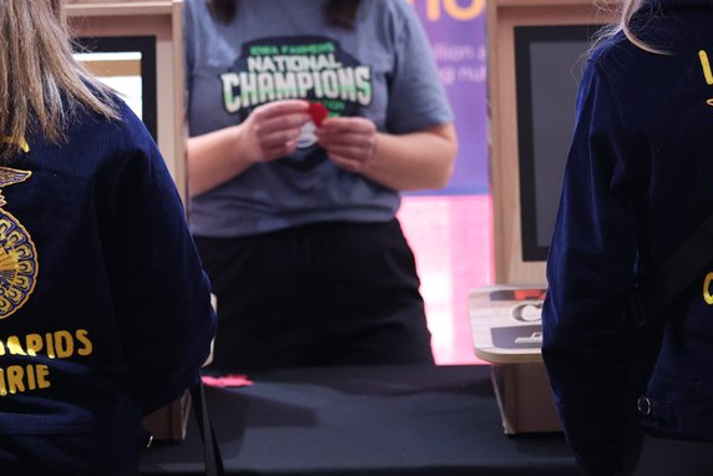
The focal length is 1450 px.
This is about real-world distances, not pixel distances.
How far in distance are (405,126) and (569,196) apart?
1.19m

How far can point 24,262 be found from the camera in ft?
5.25

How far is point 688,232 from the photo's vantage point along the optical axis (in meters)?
1.60

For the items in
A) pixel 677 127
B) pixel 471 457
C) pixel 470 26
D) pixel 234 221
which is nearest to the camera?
pixel 677 127

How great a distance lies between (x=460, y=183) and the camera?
4.02 m

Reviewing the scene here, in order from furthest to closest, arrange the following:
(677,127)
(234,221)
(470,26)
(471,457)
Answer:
(470,26)
(234,221)
(471,457)
(677,127)

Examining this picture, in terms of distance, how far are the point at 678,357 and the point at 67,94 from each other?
75 cm

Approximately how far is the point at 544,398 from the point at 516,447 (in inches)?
3.4

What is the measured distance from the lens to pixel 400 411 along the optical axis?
88.5 inches

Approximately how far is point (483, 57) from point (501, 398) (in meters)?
1.98

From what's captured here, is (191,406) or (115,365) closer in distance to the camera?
(115,365)

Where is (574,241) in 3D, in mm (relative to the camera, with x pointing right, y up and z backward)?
(244, -3, -1632)

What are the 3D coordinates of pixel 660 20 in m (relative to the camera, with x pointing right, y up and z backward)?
(0.34, 0.24, -1.62)

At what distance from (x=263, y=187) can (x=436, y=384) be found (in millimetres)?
552

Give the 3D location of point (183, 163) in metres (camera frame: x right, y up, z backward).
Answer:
(-0.27, 0.12, -2.26)

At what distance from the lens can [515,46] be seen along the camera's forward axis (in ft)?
7.54

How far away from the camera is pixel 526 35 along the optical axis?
2298 mm

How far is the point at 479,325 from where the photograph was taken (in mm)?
2149

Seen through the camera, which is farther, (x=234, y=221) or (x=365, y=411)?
(x=234, y=221)

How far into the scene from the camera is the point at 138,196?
1.63m

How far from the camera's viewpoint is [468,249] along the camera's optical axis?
4.05 m

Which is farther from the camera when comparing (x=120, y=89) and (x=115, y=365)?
(x=120, y=89)

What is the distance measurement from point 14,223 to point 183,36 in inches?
40.6
